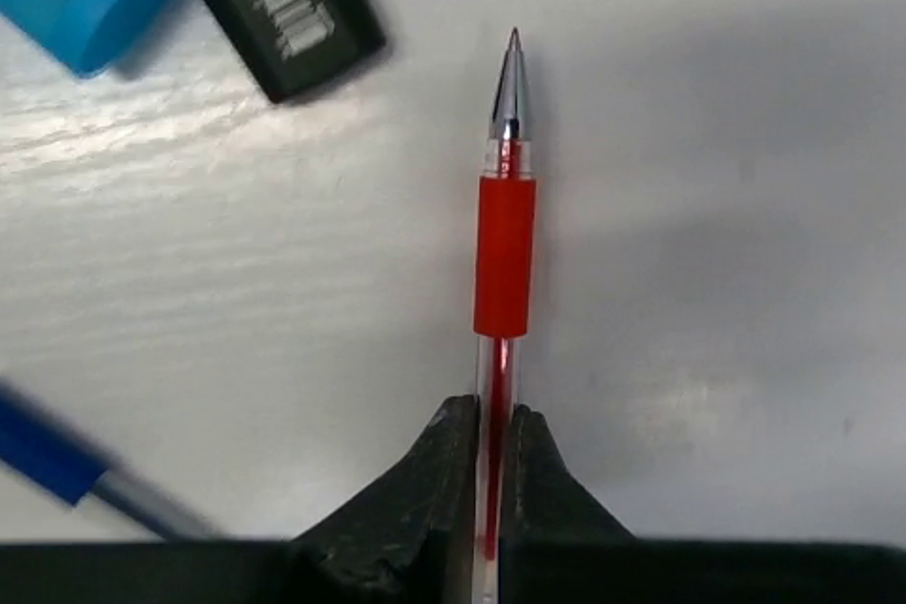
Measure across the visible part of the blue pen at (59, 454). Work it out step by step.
Physical size: about 1.1 cm
Edges: (39, 485), (71, 436)
Size in pixels = sqrt((71 - 39)^2 + (485 - 436)^2) = 59 px
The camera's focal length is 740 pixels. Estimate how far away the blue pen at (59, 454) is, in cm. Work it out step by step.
Distance from the camera = focal length * physical size / size in pixels = 740 * 1.1 / 59 = 13.8 cm
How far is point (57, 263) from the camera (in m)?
0.142
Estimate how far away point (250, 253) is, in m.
0.145
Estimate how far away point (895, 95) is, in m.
0.148
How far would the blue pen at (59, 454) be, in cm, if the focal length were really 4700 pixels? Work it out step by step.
Distance from the camera = focal length * physical size / size in pixels = 4700 * 1.1 / 59 = 87.6 cm
